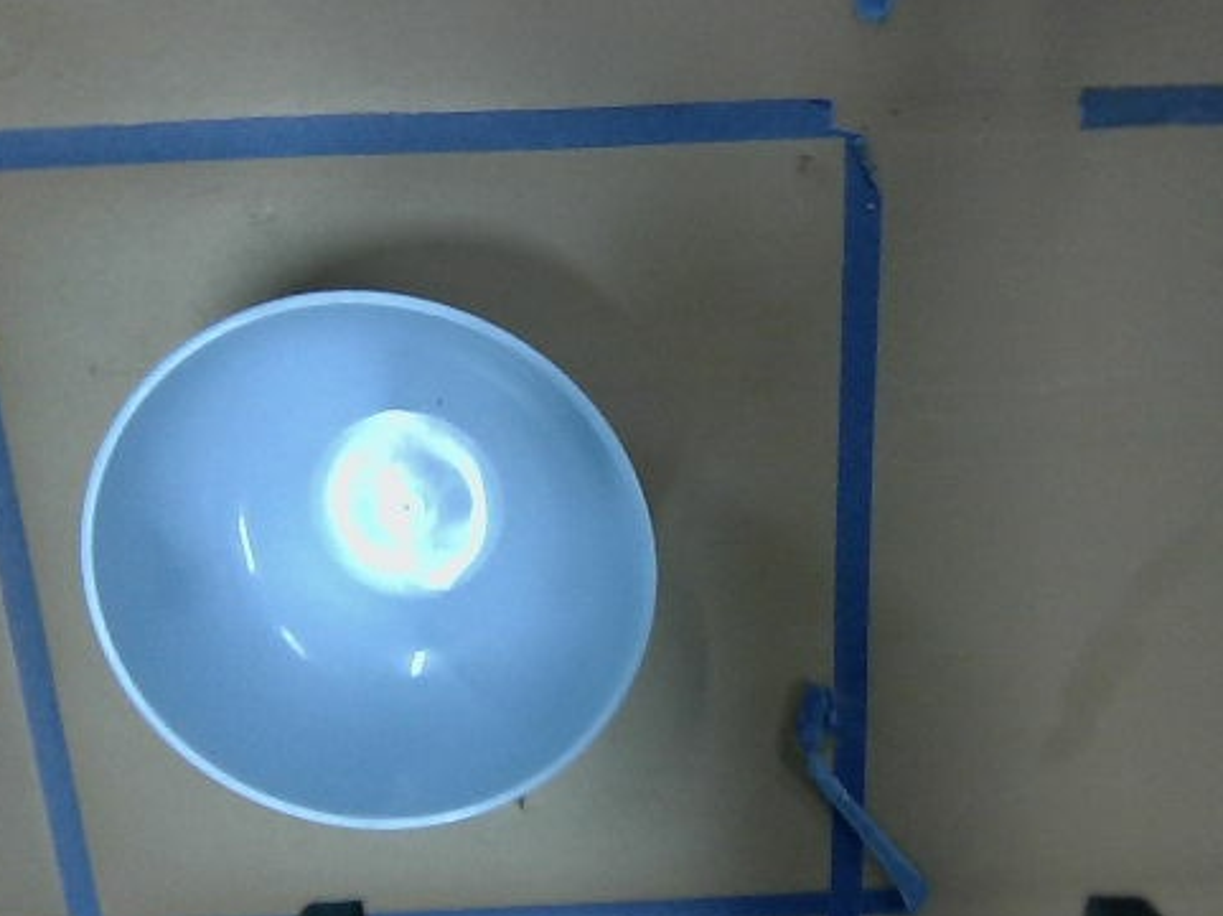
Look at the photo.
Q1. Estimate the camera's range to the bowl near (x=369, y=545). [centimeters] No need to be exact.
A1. 33 centimeters

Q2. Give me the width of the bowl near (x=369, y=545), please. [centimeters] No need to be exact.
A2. 14 centimeters

